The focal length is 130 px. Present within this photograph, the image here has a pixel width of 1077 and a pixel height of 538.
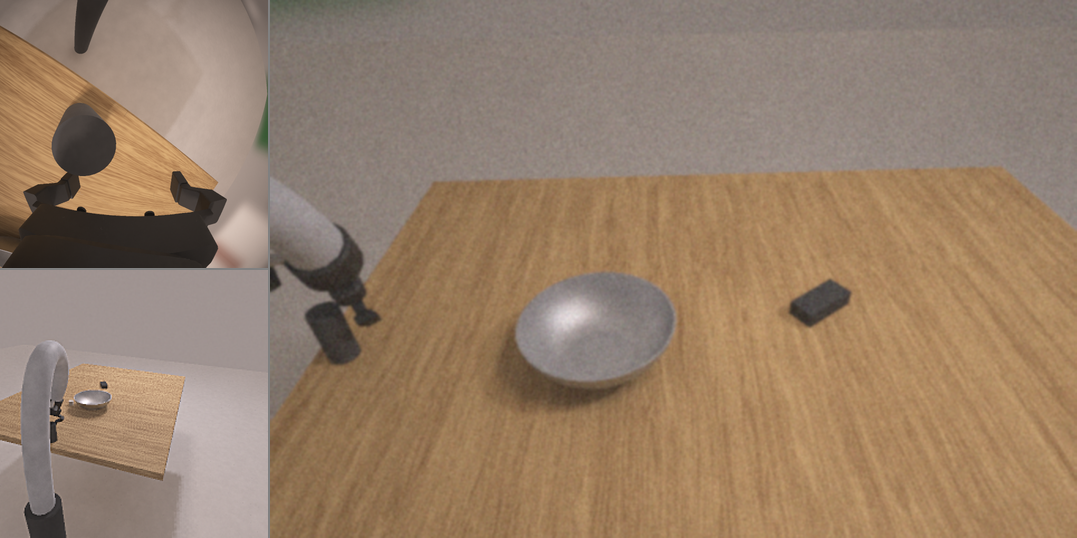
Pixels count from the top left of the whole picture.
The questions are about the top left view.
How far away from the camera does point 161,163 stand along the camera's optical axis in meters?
0.21

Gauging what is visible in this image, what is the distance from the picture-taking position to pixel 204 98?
1.26 m

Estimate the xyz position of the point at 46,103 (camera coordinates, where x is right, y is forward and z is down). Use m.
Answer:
(-0.091, 0.113, -0.032)

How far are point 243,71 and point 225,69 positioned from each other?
81.6 centimetres

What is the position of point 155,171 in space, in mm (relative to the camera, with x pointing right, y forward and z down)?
(36, 210, 64)

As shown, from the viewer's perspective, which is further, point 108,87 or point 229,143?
point 229,143

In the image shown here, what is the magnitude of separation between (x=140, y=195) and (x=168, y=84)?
99.1 centimetres

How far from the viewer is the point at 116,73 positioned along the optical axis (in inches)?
31.91

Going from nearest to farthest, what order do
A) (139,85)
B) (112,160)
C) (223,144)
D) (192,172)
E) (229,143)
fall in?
(112,160)
(192,172)
(139,85)
(223,144)
(229,143)

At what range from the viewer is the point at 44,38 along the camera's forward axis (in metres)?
0.53

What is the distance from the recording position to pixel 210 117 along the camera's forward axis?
1410mm

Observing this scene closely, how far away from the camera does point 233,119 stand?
1.76m

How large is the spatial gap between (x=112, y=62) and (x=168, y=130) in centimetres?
74.9

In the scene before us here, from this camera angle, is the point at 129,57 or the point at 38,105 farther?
the point at 129,57

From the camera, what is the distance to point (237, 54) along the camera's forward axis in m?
1.39

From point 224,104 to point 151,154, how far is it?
6.146ft

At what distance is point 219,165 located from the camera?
200.4 cm
